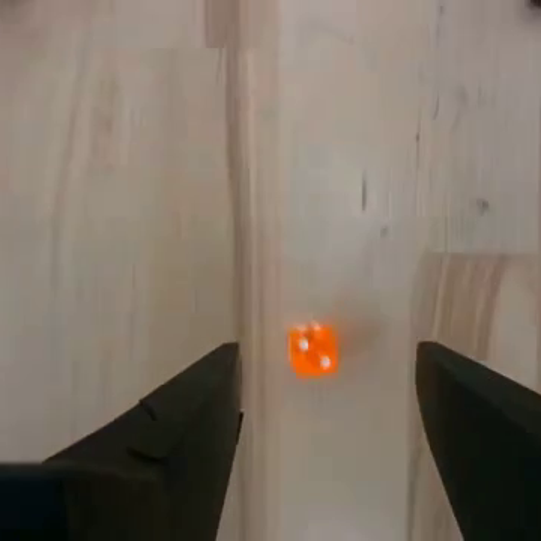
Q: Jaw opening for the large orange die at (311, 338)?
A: Approx. 1.5 cm
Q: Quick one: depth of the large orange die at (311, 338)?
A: Approx. 15.4 cm
